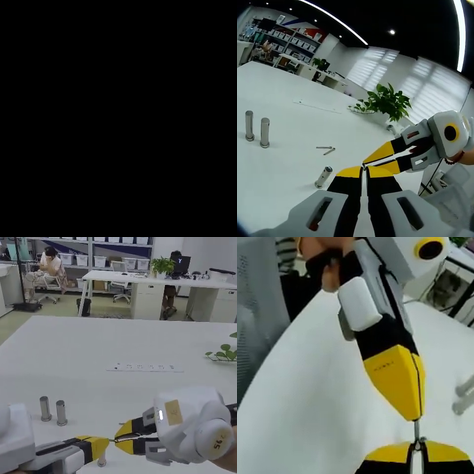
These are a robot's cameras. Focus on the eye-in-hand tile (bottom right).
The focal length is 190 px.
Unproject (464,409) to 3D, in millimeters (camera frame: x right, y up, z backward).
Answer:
(180, -93, -265)

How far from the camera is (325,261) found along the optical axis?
6.42 inches

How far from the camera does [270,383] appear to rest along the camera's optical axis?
9.08 inches

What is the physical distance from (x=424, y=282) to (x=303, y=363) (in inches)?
62.07

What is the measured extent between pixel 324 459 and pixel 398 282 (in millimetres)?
205

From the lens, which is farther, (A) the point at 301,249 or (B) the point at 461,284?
(B) the point at 461,284

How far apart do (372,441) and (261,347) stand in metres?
0.221

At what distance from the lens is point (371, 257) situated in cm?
12.7

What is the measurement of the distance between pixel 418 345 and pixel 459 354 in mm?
123

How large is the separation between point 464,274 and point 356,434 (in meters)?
2.031

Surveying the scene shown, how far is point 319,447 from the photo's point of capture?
19.5 centimetres

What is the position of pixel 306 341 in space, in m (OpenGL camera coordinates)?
(-0.080, 0.022, -0.294)

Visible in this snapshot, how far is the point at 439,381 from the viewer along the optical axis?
31.9 centimetres

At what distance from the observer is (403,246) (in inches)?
4.94

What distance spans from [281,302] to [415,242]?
0.782ft

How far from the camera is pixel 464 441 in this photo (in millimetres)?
240

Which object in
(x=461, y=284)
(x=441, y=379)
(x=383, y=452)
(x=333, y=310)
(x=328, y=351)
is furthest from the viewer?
(x=461, y=284)

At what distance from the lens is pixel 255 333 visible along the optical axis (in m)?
0.265

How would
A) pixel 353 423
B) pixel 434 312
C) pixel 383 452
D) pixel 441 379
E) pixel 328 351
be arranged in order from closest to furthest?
pixel 383 452, pixel 353 423, pixel 328 351, pixel 441 379, pixel 434 312

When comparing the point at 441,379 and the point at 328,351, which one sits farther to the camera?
the point at 441,379

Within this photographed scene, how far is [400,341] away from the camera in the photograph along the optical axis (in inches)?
4.38

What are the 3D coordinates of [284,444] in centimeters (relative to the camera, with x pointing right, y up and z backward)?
(-8.8, -9.7, -18.6)

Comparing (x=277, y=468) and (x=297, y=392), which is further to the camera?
(x=297, y=392)
